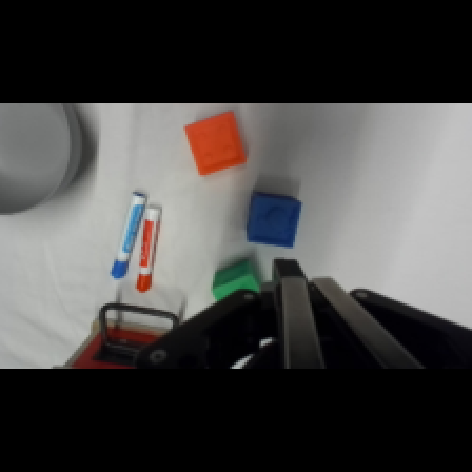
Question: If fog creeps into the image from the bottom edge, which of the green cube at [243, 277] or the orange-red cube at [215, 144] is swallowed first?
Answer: the green cube

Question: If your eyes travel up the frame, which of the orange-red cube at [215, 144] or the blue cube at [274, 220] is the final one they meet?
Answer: the orange-red cube

